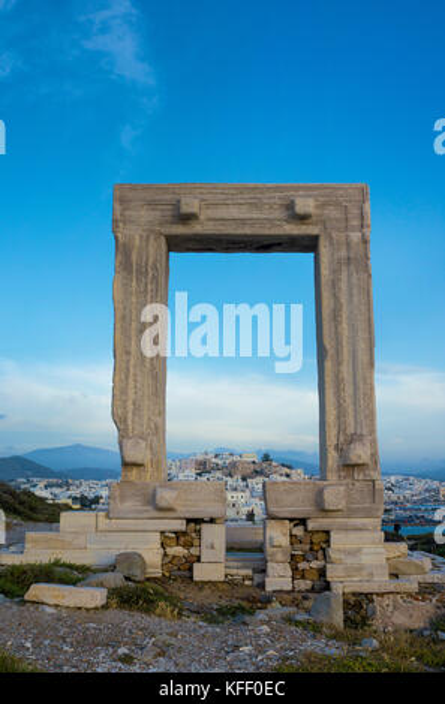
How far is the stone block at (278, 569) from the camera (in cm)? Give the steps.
Edge pixels: (266, 569), (291, 570)
Real span: about 36.4 cm
Span in pixels = sqrt((291 - 266)^2 + (570 - 569)^2) = 25 px
Focal length: about 590 px
Distance from the camera = focal length * real span / span in pixels = 590 * 36.4 / 25 = 859.0 cm
